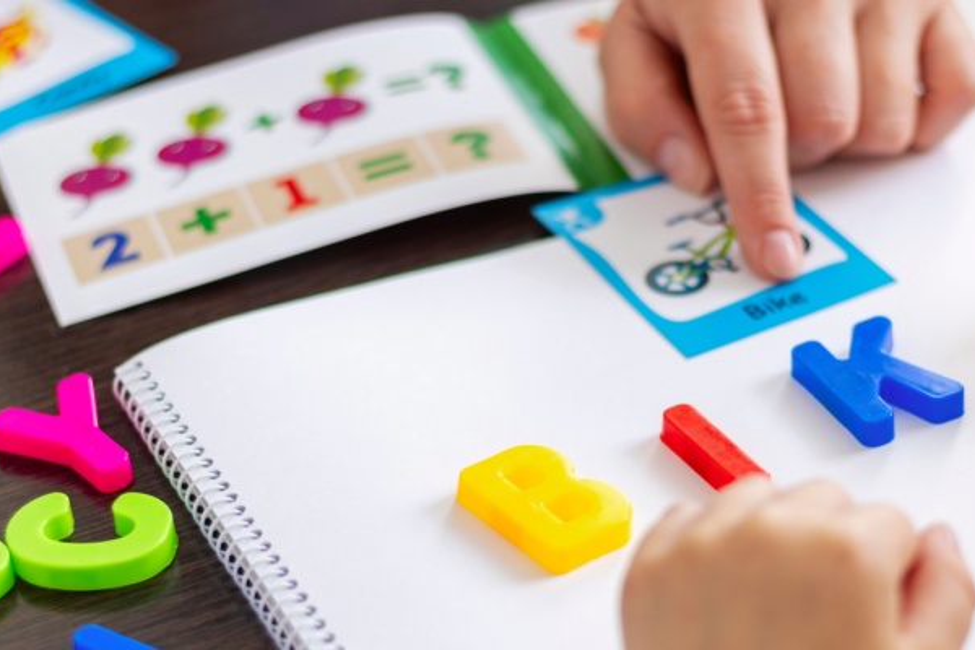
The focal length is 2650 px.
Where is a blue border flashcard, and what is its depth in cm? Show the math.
Location: (702, 264)
Edge pixels: (538, 216), (892, 280)
Apparent size = √((892 − 538)² + (280 − 216)²) = 360 px
True size ≈ 8.1 cm
Distance = focal length × true size / apparent size = 2650 × 8.1 / 360 = 59.6 cm
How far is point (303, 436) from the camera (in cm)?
54.5
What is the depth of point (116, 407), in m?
0.560
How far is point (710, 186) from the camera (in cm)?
62.2
